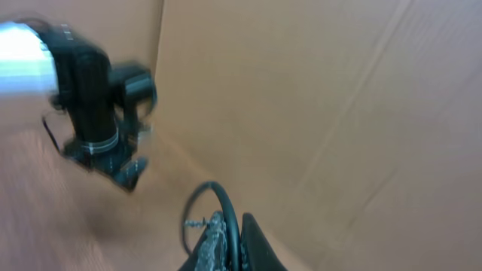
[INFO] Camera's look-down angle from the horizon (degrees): 32
